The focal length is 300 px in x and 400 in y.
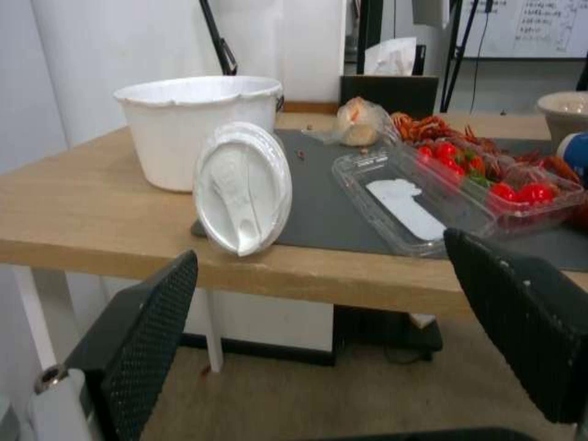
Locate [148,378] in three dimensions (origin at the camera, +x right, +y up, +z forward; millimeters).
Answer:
(-40, -32, 82)

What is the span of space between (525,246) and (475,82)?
2817 mm

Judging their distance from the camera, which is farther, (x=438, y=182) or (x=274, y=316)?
(x=274, y=316)

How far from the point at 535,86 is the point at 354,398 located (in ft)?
8.86

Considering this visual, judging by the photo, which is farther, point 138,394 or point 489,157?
point 489,157

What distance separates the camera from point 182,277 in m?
0.10

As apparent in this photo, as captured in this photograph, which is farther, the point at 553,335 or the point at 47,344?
the point at 47,344

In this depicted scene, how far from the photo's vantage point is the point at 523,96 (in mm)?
2551

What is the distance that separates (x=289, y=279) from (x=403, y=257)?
0.10 m

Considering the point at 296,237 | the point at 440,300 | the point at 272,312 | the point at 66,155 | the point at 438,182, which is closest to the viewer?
the point at 440,300

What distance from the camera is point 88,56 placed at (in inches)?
36.47

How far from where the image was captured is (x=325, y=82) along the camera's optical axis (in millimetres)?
801

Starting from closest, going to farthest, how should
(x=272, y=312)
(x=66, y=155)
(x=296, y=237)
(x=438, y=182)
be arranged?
(x=296, y=237) < (x=438, y=182) < (x=66, y=155) < (x=272, y=312)

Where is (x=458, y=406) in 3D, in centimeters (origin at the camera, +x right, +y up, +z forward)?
(58.1, -48.0, 103.9)

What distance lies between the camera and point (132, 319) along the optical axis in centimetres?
7.8

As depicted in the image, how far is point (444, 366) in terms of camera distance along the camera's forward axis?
116.1 centimetres

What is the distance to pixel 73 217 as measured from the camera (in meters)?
0.35

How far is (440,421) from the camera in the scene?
3.274 feet

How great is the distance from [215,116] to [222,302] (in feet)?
2.94

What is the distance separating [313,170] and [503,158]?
0.25 m

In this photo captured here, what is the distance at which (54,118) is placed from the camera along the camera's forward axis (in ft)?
3.20

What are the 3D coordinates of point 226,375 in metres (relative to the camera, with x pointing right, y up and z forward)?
(-0.259, -0.436, 1.145)

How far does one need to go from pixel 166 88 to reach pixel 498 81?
115.81 inches
